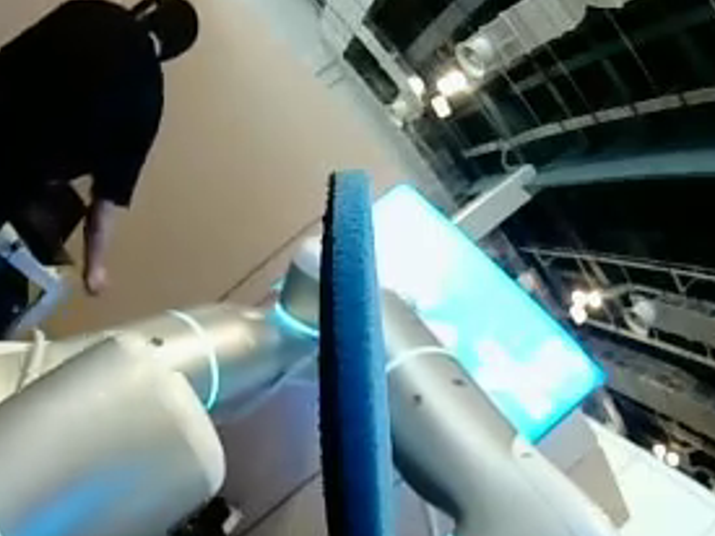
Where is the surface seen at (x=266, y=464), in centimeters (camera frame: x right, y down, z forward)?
(-37.5, 77.8, 209.2)

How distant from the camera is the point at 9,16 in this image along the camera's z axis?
195.3 cm

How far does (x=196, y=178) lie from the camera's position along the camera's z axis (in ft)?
7.50

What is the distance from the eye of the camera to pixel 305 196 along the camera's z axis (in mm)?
2316

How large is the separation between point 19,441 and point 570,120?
627.8 centimetres

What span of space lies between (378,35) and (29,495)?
716.4 cm

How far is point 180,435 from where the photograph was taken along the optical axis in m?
0.22

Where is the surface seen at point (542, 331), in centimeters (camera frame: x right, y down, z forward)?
(60.2, 19.5, 172.0)

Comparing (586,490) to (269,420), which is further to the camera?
(586,490)

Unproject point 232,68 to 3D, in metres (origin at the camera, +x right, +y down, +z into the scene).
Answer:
(-0.561, -0.919, 2.346)

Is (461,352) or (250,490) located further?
(250,490)

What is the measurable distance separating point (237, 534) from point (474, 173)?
20.350ft

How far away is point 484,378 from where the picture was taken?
5.606 ft

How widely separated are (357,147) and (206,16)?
983 mm

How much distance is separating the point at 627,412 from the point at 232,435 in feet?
20.87

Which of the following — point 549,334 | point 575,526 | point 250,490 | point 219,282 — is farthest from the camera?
point 219,282

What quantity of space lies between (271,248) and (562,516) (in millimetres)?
2073

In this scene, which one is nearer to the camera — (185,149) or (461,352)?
(461,352)

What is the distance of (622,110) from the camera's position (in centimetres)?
491.7

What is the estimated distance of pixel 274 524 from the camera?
207.0 centimetres

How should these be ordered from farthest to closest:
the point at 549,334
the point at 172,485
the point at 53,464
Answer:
the point at 549,334 > the point at 172,485 > the point at 53,464

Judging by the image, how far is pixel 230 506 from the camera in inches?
81.44

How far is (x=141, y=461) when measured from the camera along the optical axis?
20.3cm
